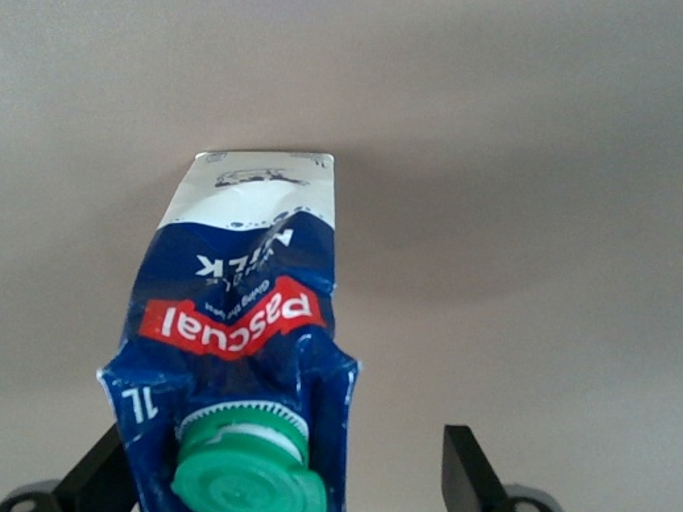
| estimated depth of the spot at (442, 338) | 0.34 m |
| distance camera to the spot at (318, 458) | 0.12 m |
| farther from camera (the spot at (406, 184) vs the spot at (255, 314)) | The spot at (406, 184) |
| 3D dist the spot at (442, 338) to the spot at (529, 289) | 0.06 m |
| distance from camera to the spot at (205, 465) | 0.11 m |
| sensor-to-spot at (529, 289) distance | 0.33 m |
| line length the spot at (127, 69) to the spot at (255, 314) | 0.18 m |
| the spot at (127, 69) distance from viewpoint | 0.25 m |
